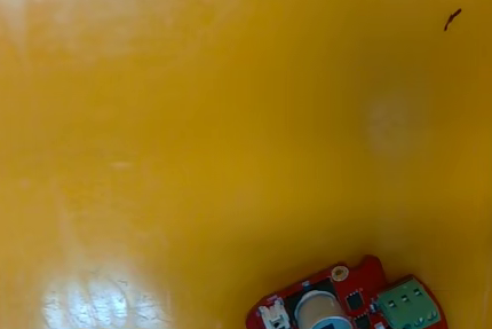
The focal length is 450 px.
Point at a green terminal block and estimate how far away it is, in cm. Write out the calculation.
Pixel: (409, 308)
Endpoints: (387, 319), (428, 297)
Apparent span = sqrt((428 - 387)**2 + (319 - 297)**2) = 47 px
Real span ~ 1.6 cm
Depth = focal length * real span / apparent span = 450 * 1.6 / 47 = 15.3 cm
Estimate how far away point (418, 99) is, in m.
0.143
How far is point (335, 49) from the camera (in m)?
0.137
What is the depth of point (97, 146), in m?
0.143
